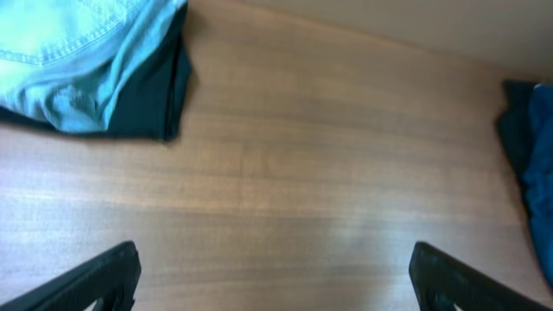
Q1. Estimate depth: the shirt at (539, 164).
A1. 546 mm

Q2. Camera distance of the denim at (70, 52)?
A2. 316 mm

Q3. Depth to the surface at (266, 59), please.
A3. 474 mm

